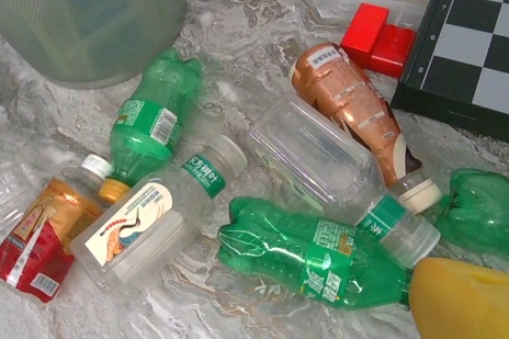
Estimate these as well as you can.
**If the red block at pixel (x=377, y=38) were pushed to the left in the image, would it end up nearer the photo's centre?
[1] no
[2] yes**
[2]

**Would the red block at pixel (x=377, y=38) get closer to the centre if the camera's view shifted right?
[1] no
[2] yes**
[2]

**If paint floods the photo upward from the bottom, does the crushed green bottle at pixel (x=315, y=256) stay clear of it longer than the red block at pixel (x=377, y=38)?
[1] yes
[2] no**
[2]

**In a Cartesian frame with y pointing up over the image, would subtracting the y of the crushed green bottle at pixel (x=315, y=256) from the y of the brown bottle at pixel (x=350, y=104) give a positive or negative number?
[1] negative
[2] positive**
[2]

